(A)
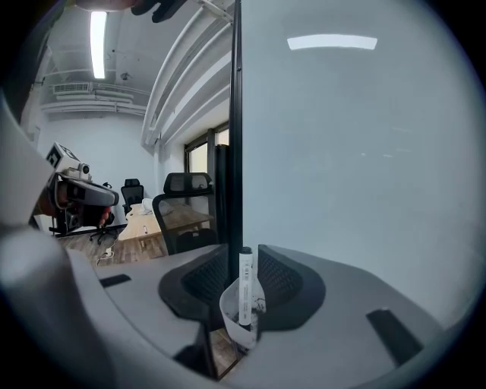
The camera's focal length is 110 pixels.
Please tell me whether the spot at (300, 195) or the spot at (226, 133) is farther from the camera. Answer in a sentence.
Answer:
The spot at (226, 133) sits farther back.
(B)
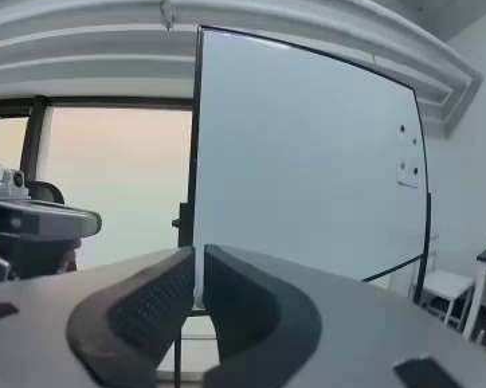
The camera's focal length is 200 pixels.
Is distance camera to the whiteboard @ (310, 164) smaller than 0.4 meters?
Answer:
No.
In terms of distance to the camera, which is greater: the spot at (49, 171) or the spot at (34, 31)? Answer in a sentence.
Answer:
The farther one is the spot at (49, 171).
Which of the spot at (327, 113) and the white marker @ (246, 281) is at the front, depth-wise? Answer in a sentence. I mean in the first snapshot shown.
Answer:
That would be the spot at (327, 113).
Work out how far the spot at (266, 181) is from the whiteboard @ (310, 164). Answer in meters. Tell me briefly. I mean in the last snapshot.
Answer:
Roughly 0.177 meters.
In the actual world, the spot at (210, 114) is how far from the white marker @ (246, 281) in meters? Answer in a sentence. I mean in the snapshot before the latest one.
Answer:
I get 1.393 meters.
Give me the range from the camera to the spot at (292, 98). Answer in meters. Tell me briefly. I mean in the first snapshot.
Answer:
0.091 meters from the camera.
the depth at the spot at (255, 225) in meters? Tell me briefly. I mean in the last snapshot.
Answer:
Approximately 0.616 meters.
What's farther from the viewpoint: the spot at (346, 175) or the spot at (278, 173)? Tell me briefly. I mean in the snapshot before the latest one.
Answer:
Probably the spot at (278, 173).
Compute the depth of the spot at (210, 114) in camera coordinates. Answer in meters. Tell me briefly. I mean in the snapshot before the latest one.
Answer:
1.080 meters, roughly.
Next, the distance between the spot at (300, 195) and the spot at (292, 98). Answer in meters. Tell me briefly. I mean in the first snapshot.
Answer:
0.097 meters
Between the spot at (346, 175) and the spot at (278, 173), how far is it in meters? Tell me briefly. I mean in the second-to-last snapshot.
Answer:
Straight line: 0.062 meters.
